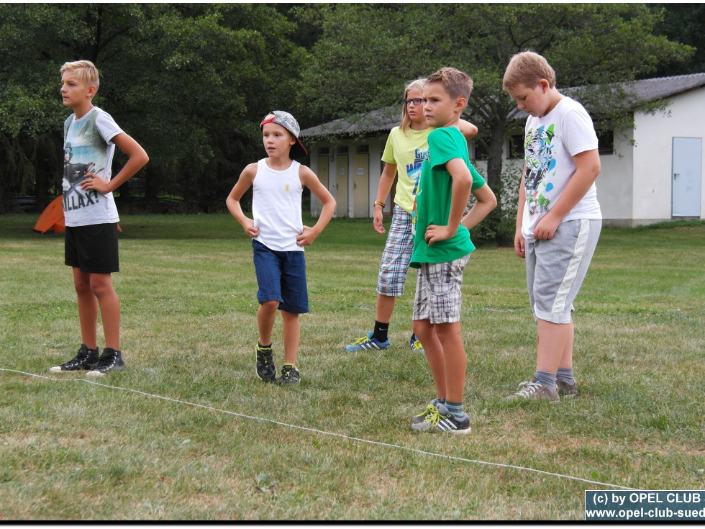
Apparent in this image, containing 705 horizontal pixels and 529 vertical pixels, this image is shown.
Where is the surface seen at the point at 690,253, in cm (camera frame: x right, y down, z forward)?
(680, -22, 1588)

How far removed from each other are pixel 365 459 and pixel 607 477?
934mm

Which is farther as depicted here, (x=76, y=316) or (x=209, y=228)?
(x=209, y=228)

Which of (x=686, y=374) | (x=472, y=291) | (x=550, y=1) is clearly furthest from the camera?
(x=550, y=1)

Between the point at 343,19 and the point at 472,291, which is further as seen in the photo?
the point at 343,19

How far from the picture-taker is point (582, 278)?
168 inches

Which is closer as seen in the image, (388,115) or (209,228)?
(388,115)

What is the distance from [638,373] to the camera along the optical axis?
4.85 metres

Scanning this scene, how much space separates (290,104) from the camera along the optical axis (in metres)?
23.8

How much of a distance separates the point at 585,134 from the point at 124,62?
18487mm

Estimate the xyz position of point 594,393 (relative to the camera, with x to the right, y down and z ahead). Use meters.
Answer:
(1.35, 0.72, 4.41)

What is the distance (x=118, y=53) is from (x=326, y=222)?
60.4ft

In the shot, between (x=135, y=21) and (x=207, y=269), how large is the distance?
1019 centimetres

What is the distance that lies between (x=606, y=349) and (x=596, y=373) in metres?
0.86

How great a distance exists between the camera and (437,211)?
12.0 ft

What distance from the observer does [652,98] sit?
797 inches

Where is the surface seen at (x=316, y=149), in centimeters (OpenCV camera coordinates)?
(-154, -499, 3425)

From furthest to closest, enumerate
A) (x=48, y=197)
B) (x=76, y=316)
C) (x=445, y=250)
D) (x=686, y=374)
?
(x=48, y=197) > (x=76, y=316) > (x=686, y=374) > (x=445, y=250)

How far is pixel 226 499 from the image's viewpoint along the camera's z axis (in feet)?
9.01

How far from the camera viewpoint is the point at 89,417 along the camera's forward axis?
369cm

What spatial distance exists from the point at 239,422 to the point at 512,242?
15011 mm

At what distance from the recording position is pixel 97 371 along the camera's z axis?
468cm

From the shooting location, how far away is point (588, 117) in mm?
4098
